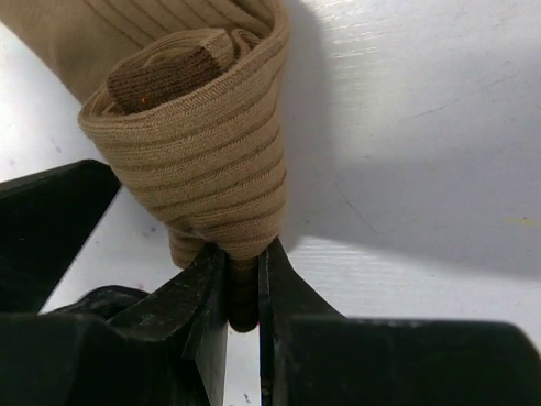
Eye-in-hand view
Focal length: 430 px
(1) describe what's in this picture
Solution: A black gripper is pinching a brown ribbed piece of fabric, possibly a rolled sock, over a scuffed white surface.
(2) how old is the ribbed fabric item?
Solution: Can't tell its age from a photo.
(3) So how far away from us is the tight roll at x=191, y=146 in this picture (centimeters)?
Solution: The depth is 10.7 centimetres.
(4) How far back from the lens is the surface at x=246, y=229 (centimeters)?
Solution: Approximately 12.1 centimetres.
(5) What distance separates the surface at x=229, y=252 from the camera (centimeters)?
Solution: Around 12.4 centimetres.
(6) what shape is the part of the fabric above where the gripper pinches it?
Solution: Roughly a cone, narrowing toward the pinch
